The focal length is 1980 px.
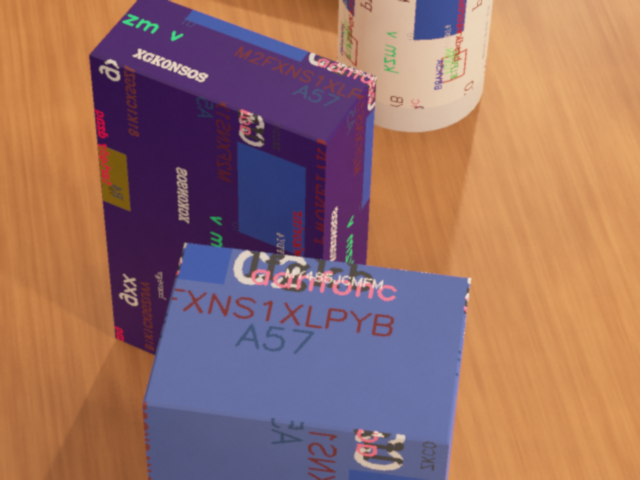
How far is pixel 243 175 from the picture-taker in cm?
70.1

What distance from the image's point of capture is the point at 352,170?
706 mm

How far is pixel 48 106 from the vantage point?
90.6 cm

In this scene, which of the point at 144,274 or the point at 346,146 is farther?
the point at 144,274

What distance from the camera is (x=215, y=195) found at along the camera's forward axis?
71.7 cm

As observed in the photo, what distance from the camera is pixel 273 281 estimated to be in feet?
2.00

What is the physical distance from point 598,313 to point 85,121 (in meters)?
0.25

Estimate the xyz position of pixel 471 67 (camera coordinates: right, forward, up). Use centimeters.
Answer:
(6.8, 88.4, 7.7)

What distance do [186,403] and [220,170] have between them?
147mm

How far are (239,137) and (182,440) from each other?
13.8 cm

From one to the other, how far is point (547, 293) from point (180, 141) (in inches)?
8.04

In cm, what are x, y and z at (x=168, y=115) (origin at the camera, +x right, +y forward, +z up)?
(-5.4, 69.9, 4.4)

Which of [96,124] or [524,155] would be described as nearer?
[96,124]

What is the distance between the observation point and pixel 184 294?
0.61 m

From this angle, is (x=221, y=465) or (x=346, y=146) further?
(x=346, y=146)

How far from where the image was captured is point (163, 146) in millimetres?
712

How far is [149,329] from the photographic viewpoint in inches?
31.40
